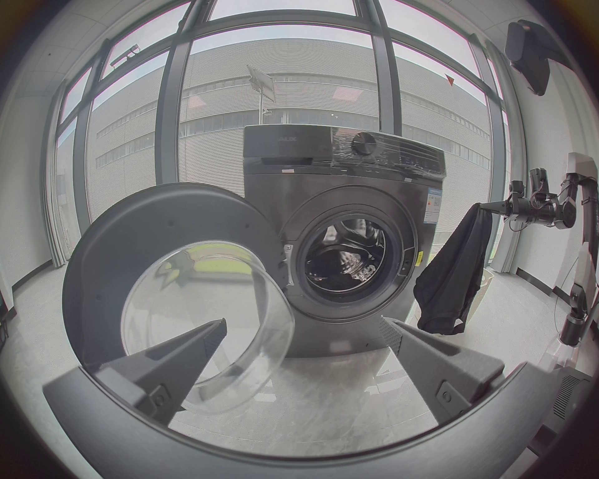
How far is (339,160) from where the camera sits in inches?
14.07

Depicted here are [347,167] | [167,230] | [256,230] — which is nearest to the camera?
[167,230]

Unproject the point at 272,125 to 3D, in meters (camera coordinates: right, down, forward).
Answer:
(-0.064, -0.274, 0.340)

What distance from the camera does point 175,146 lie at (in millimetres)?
856

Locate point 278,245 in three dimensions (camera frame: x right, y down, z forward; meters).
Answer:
(-0.047, 0.014, 0.370)

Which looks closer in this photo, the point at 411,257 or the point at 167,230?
the point at 167,230

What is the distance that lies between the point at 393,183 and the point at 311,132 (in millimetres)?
249

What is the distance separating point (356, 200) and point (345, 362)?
25.92 inches

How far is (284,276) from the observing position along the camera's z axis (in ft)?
1.350

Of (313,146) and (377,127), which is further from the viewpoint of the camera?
(377,127)

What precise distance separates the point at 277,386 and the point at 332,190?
2.322 ft

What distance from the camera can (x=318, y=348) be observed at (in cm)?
58.1

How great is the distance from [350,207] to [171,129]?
4.117 ft

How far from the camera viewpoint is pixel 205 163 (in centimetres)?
93.8

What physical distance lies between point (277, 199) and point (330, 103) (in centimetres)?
93.9

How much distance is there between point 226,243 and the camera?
0.841 feet

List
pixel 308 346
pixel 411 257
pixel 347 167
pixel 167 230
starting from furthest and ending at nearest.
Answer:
pixel 308 346 → pixel 411 257 → pixel 347 167 → pixel 167 230

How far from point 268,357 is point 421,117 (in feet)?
5.142

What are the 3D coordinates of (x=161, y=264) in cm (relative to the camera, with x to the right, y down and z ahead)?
(-18.1, 3.4, 17.2)

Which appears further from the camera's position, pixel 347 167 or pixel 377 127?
pixel 377 127

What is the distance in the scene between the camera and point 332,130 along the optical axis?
13.55 inches

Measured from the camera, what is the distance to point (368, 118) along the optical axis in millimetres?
873

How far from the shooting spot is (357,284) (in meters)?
0.586
